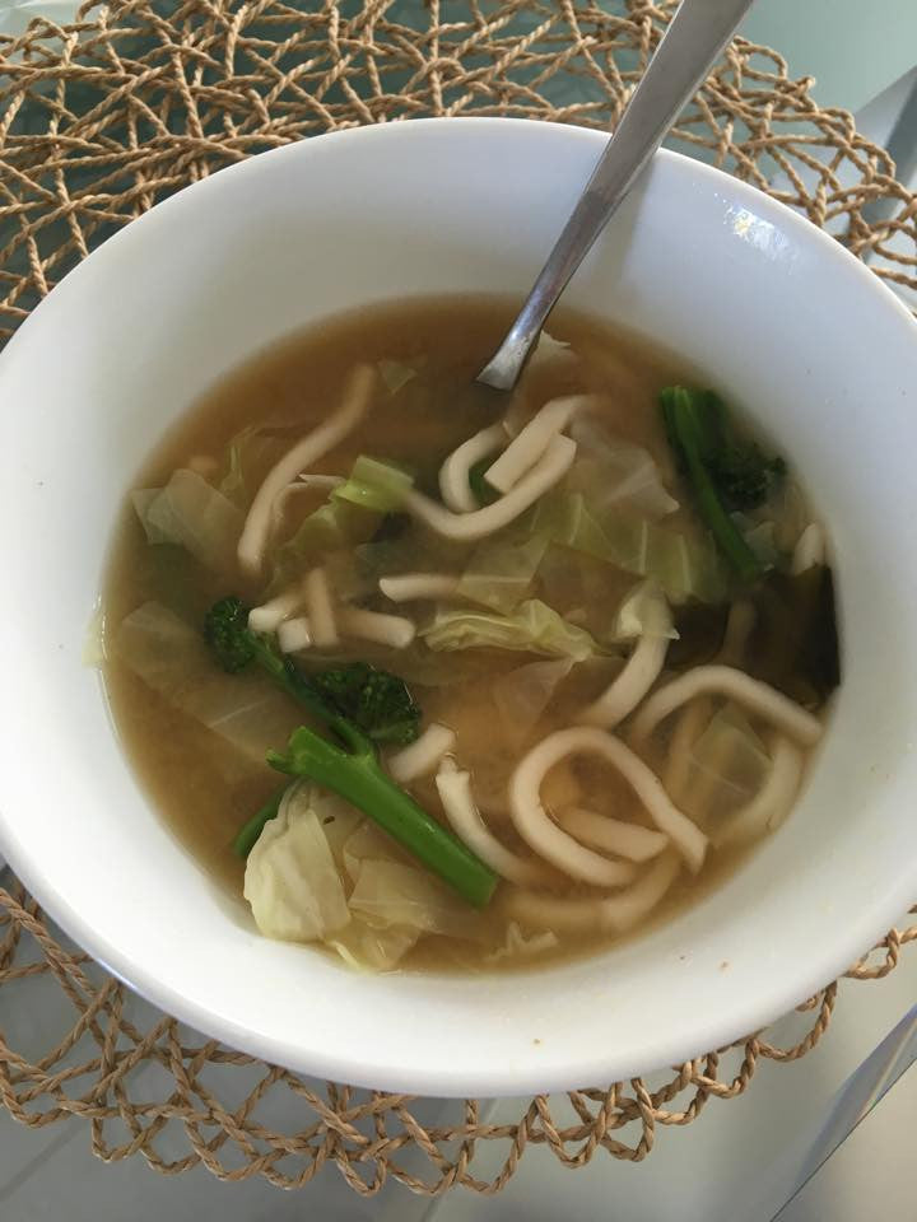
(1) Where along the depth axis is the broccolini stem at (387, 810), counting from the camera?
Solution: It's roughly 0.336 meters from the lens.
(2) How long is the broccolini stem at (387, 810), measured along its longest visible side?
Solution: around 0.052 meters
